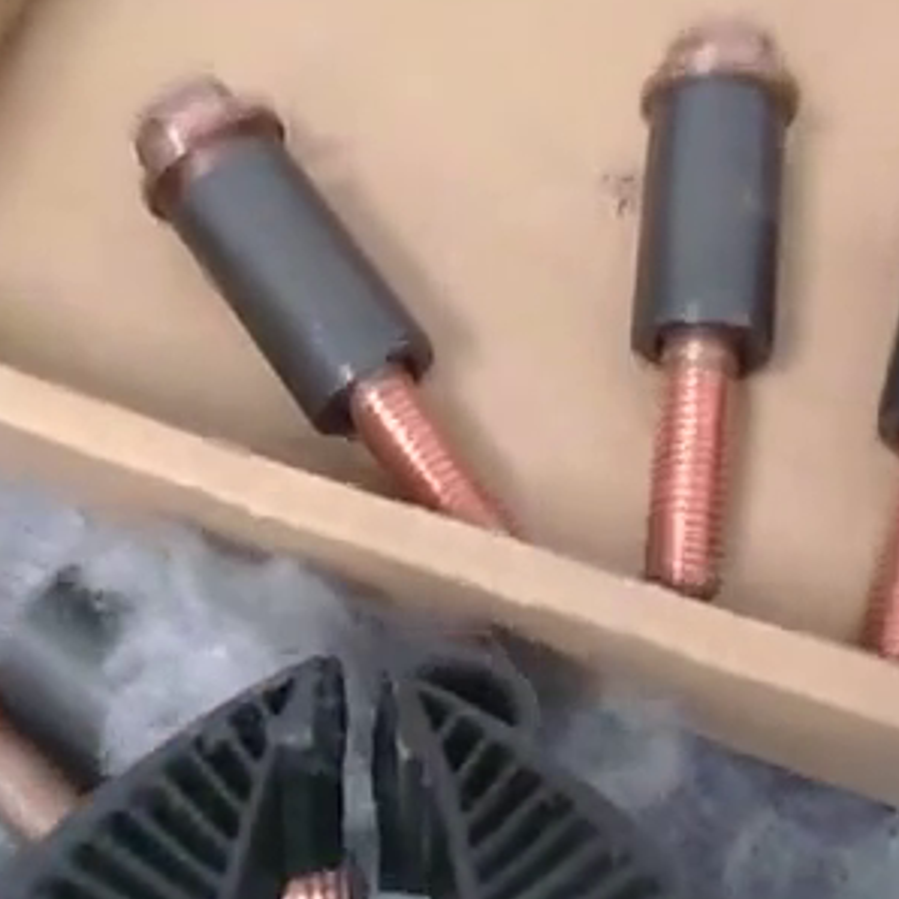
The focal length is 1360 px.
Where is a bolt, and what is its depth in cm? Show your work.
Pixel: (224, 182)
Edge pixels: (270, 357), (382, 281)
Size in the image = √((382 − 270)² + (357 − 281)²) = 135 px
Real size ≈ 1.7 cm
Depth = focal length × real size ÷ size in the image = 1360 × 1.7 ÷ 135 = 17.1 cm
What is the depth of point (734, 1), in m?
0.206
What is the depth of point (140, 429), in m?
0.137
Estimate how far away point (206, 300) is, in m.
0.191
